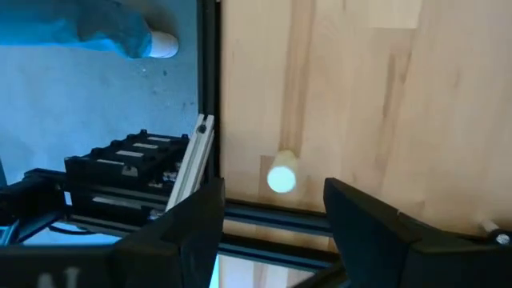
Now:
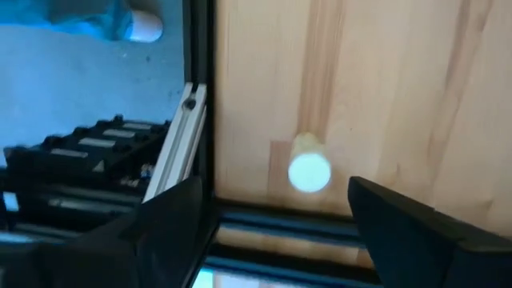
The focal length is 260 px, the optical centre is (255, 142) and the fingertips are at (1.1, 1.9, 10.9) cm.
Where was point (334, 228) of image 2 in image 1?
[308, 221]
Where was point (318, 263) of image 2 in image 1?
[299, 249]
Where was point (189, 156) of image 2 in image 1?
[201, 168]
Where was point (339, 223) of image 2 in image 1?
[312, 217]
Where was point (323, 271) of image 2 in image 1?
[302, 254]
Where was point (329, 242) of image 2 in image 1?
[306, 232]
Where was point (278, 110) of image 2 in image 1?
[265, 133]
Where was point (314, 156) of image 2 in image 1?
[290, 168]
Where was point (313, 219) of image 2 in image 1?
[293, 214]
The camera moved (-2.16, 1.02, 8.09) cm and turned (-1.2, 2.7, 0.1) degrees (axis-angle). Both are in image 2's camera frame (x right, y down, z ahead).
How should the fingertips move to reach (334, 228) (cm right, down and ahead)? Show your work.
Same point in image 1: (308, 221)
Lens distortion: small
With the camera's turn undone = (308, 221) rotated by (1.2, -2.7, -0.1) degrees = (295, 214)
Shift in x = 295 - 334 = -39 px
Pixels from centre = 295 - 255 = 40 px
Depth = (focal length * move right - pixels from centre * move ahead) / shift = (260 * (-2.16) - 40 * 8.09) / (-39) = (-561.6 - 323.6) / (-39) = -885.2 / (-39) = 22.7 cm
Right of the camera = (x - centre x) * depth / focal length = (334 - 255) * 22.7 / 260 = 6.9 cm
Down from the camera = (y - centre y) * depth / focal length = (228 - 142) * 22.7 / 260 = 7.5 cm
Offset = (right, down, depth) - fingertips = (6.9, 7.5, 22.7) - (1.1, 1.9, 10.9) = (5.8, 5.6, 11.8) cm
If I closed now, would that point be between the fingertips? no
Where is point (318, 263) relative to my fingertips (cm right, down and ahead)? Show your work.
Same point in image 1: (299, 249)
Lens distortion: small
With the camera's turn undone = (299, 249) rotated by (1.2, -2.7, -0.1) degrees = (286, 242)
Shift in x = 286 - 318 = -32 px
Pixels from centre = 286 - 255 = 31 px
Depth = (focal length * move right - pixels from centre * move ahead) / shift = (260 * (-2.16) - 31 * 8.09) / (-32) = (-561.6 - 250.79) / (-32) = -812.39 / (-32) = 25.4 cm
Right of the camera ~ 6.2 cm
Down from the camera ~ 12.0 cm
Offset = (right, down, depth) - fingertips = (6.2, 12.0, 25.4) - (1.1, 1.9, 10.9) = (5.1, 10.1, 14.5) cm
If I closed now, would that point be between the fingertips? no
